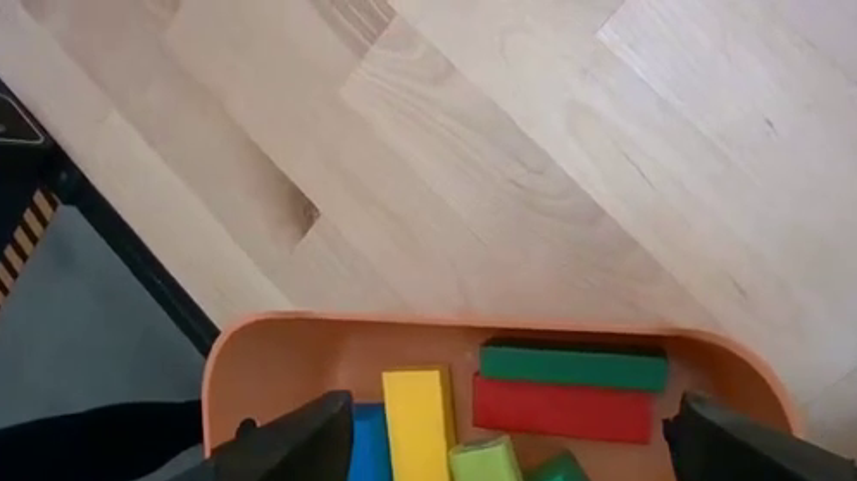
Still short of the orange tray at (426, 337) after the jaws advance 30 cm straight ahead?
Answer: no
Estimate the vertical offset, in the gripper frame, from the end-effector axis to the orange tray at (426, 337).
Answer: down 4.8 cm
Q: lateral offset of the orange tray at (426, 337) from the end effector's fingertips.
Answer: left 2.9 cm
